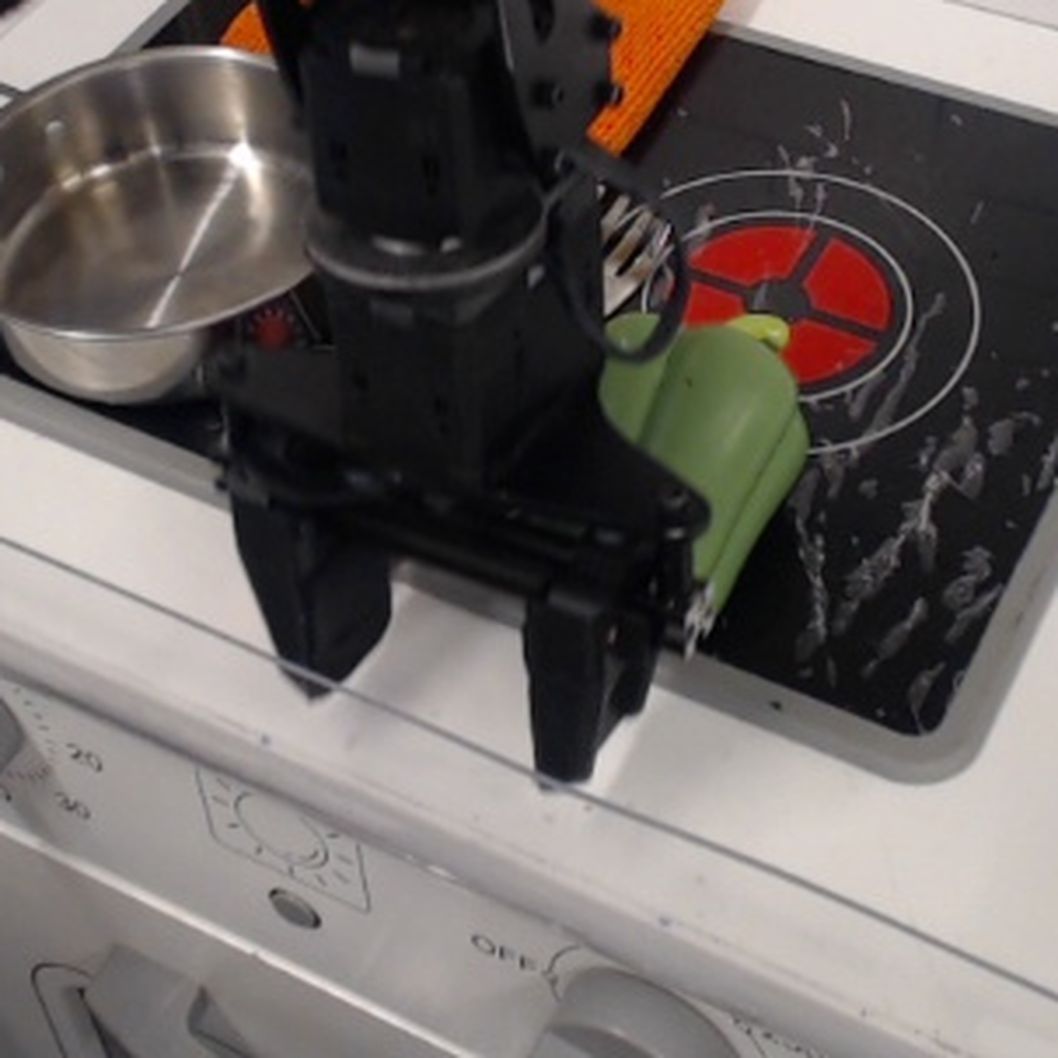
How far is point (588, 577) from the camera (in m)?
0.358
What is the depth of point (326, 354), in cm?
39.0
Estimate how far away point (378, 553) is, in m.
0.414
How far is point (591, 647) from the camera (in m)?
0.357
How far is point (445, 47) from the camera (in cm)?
31.7
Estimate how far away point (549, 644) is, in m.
0.361
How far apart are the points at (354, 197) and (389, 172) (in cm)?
0.9
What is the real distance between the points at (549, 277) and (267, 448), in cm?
6.7
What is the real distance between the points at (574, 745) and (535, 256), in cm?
8.7
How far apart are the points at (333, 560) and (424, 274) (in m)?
0.093
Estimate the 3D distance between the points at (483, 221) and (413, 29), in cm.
3.3
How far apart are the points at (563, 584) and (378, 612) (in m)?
0.075
